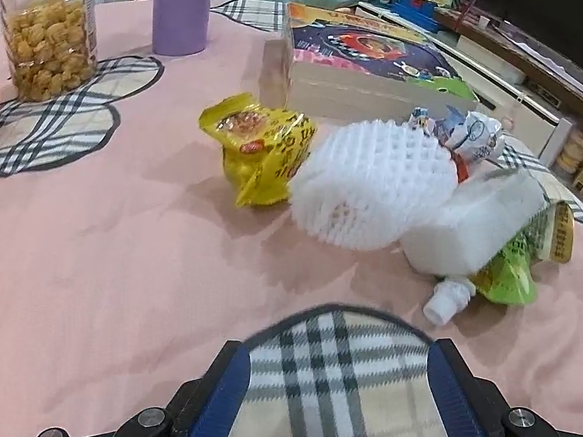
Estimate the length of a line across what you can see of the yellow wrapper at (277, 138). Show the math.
Real span ≈ 5.5 cm
Opposite edges: (222, 164), (312, 123)
Apparent span = √((312 − 222)² + (164 − 123)²) = 99 px
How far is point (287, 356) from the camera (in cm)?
15.3
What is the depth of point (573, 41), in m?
1.05
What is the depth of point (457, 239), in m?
0.16
